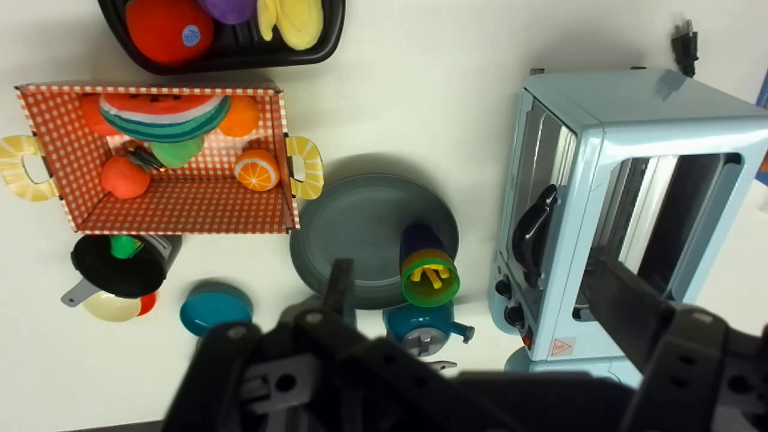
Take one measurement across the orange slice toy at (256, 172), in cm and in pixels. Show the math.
Real span ≈ 5.3 cm
Opposite edges: (256, 149), (256, 191)
Apparent span = 191 − 149 = 42 px
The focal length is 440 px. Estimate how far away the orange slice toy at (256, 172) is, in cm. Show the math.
Distance = focal length × real span / apparent span = 440 × 5.3 / 42 = 55.5 cm
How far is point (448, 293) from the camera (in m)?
0.592
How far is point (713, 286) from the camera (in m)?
0.756
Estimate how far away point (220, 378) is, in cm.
9.2
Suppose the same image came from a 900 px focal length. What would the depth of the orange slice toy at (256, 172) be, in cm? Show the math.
Distance = focal length × real span / apparent span = 900 × 5.3 / 42 = 113.6 cm
